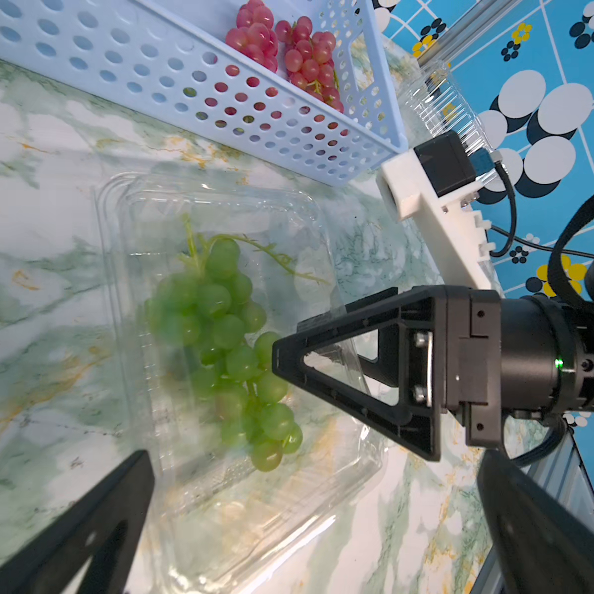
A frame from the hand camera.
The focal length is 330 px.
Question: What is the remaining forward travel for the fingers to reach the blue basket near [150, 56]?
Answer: 16.7 cm forward.

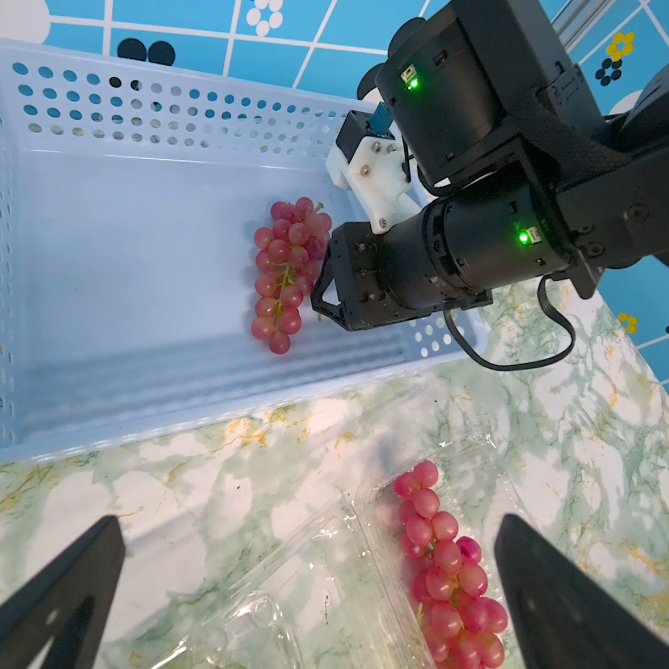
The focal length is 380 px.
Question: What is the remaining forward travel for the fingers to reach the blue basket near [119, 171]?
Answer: 29.4 cm forward.

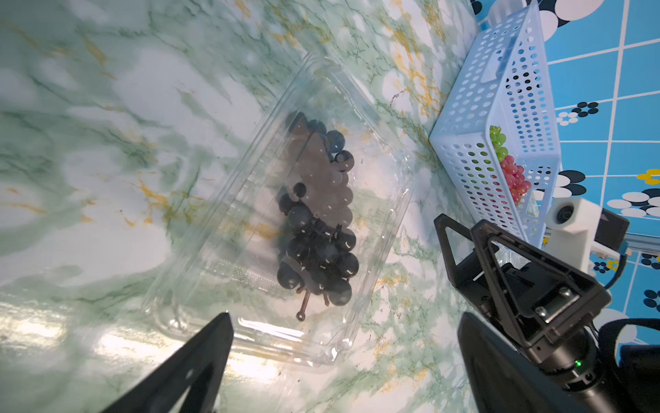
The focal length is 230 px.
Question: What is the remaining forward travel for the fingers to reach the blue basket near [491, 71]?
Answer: 29.3 cm forward.

